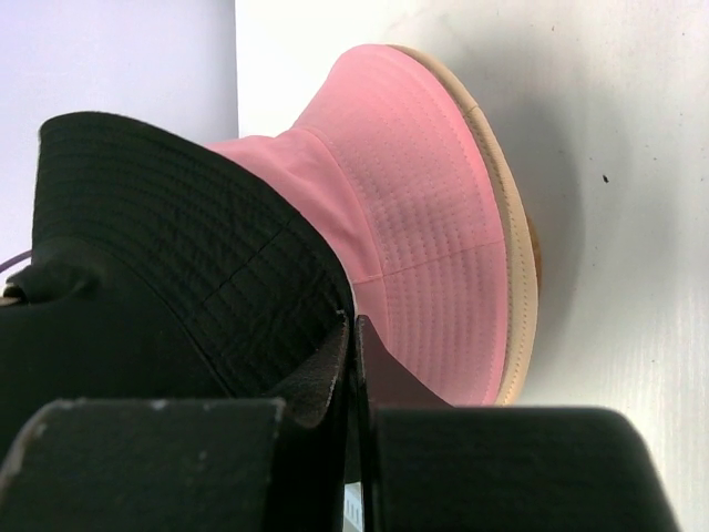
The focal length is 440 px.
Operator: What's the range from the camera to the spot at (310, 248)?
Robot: Approximately 15.2 cm.
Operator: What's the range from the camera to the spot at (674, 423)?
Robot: Approximately 22.3 cm.
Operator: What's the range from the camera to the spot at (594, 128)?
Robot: Approximately 25.0 cm.
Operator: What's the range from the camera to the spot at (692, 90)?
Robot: Approximately 20.8 cm.
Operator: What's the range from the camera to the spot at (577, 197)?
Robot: Approximately 26.1 cm.
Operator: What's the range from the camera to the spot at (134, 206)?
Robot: Approximately 14.6 cm.
